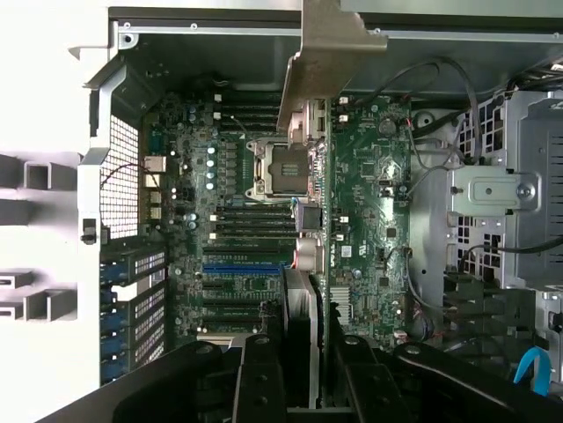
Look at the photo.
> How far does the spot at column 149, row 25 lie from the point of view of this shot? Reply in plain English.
About 257 mm from the camera.
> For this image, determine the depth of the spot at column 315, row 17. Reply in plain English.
Roughly 95 mm.
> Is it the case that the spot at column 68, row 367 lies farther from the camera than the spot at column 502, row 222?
yes
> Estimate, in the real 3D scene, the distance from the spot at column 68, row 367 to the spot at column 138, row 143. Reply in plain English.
I get 294 mm.
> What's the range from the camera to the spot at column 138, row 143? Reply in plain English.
About 368 mm.
